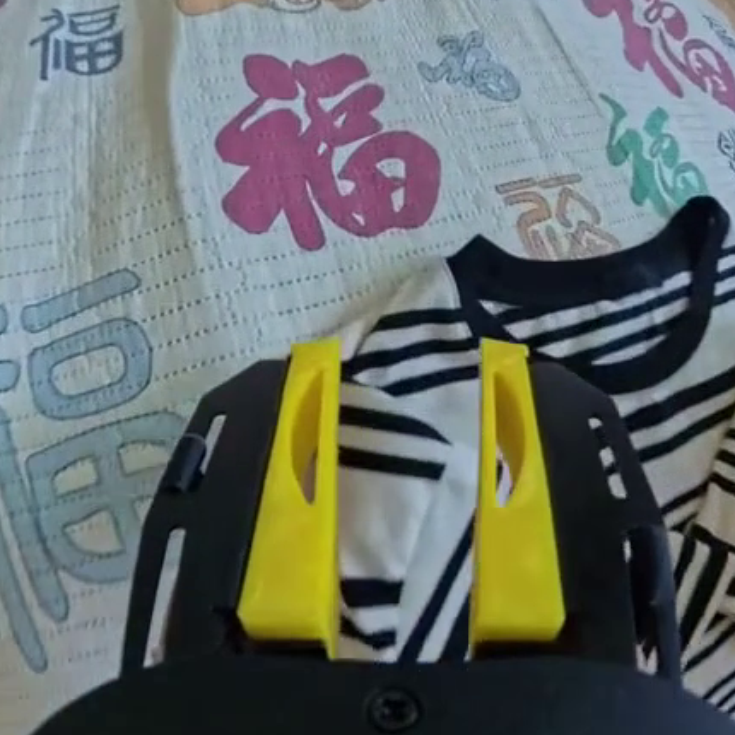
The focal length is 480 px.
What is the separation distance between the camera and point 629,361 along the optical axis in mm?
245

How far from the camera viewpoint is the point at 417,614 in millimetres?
198

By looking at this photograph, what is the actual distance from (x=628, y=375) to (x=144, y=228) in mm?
261

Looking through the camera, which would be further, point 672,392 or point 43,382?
point 672,392

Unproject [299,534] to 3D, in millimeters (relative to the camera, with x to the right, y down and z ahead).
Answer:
(-11, 27, 76)

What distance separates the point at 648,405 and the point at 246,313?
21.9cm

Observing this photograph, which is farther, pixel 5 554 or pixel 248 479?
pixel 5 554

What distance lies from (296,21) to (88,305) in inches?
8.05

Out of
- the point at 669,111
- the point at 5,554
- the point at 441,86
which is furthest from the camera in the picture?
the point at 669,111

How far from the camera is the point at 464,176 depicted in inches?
9.71

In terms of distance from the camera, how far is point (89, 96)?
0.211 m

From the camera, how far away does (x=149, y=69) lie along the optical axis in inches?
8.57

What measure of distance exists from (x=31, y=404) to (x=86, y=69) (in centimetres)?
18.6

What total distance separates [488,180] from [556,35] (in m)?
0.165

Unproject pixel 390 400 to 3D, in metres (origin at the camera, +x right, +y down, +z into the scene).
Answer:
(0.010, 0.014, 0.203)

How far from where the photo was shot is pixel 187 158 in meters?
0.212

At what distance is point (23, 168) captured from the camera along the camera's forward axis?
19.7 cm

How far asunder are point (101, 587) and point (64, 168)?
19.7 centimetres

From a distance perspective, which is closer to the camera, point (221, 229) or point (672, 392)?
point (221, 229)

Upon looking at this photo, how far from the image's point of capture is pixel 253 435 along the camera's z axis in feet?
0.303

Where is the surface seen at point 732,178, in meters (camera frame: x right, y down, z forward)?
(0.299, -0.152, 0.302)

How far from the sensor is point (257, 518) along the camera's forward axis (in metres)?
0.078

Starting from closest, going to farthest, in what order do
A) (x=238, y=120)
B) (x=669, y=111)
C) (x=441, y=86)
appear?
1. (x=238, y=120)
2. (x=441, y=86)
3. (x=669, y=111)
